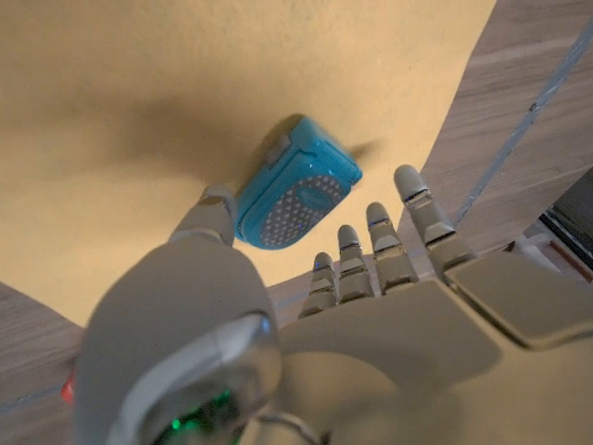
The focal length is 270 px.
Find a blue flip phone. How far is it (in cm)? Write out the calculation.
Location: (295, 202)
Opposite edges: (245, 242), (334, 142)
Span in pixels = √((334 − 245)² + (242 − 142)²) = 134 px
Physical span ≈ 8.0 cm
Distance = focal length × physical span ÷ span in pixels = 270 × 8.0 ÷ 134 = 16.1 cm
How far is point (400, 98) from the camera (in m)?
0.173
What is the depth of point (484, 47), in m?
0.168
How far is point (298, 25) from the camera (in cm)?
12.3
